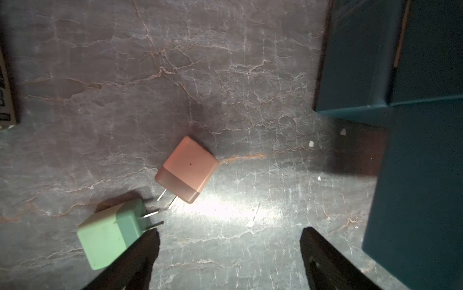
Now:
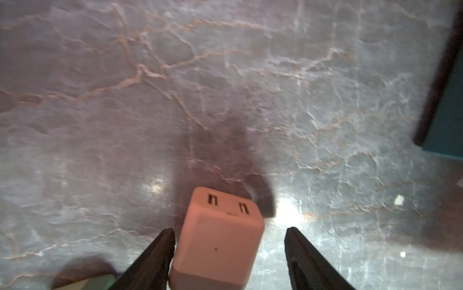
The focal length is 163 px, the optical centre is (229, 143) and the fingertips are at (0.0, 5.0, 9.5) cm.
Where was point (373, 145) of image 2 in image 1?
[292, 111]
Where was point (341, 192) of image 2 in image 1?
[278, 139]
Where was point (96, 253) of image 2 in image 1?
[130, 185]
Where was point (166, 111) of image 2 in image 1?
[175, 92]
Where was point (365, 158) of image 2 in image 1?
[289, 119]
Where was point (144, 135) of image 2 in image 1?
[162, 107]
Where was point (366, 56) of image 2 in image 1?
[281, 63]
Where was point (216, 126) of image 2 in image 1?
[204, 101]
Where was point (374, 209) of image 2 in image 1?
[298, 150]
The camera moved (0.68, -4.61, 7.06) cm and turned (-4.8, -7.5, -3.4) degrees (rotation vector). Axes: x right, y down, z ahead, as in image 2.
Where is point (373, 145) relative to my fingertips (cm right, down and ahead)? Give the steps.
Same point in image 1: (292, 111)
Lens distortion: small
With the camera's turn undone = (292, 111) rotated by (4.8, 7.5, 3.4) degrees = (322, 99)
Parallax in x = 322 − 373 = -51 px
Pixels from centre = 322 − 229 = 93 px
Depth = (focal length × move right − pixels from centre × move ahead) ÷ parallax = (163 × 0.68 − 93 × 7.06) ÷ (-51) = (110.84 − 656.58) ÷ (-51) = -545.74 ÷ (-51) = 10.7 cm
Right of the camera = (x − centre x) × depth ÷ focal length = (373 − 229) × 10.7 ÷ 163 = 9.5 cm
Down from the camera = (y − centre y) × depth ÷ focal length = (145 − 143) × 10.7 ÷ 163 = 0.1 cm
From the fingertips = (right, down, depth) − fingertips = (9.5, 0.1, 10.7) − (0.0, 5.0, 9.5) = (9.5, -4.9, 1.2) cm
Between the fingers? no
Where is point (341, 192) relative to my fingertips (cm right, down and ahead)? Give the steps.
Same point in image 1: (278, 139)
Lens distortion: small
With the camera's turn undone = (278, 139) rotated by (4.8, 7.5, 3.4) degrees = (303, 128)
Parallax in y = 128 − 192 = -64 px
Pixels from centre = 128 − 143 = -15 px
Depth = (focal length × move down − pixels from centre × move ahead) ÷ parallax = (163 × (-4.61) − (-15) × 7.06) ÷ (-64) = (-751.43 − (-105.9)) ÷ (-64) = -645.53 ÷ (-64) = 10.1 cm
Right of the camera ≈ 7.0 cm
Down from the camera ≈ 2.8 cm
From the fingertips = (right, down, depth) − fingertips = (7.0, 2.8, 10.1) − (0.0, 5.0, 9.5) = (7.0, -2.2, 0.6) cm
Between the fingers? no
